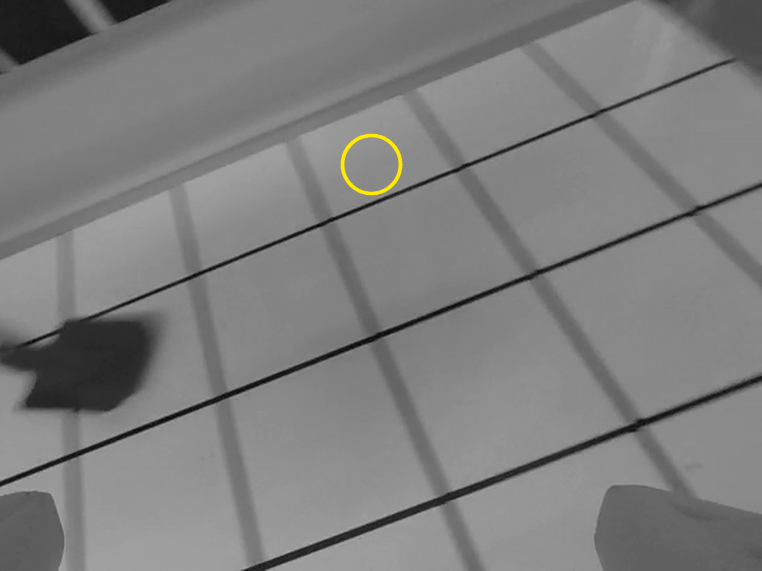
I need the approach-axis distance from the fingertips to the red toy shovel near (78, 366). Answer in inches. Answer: about 9.4 inches
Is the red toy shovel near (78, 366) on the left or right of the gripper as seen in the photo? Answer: left
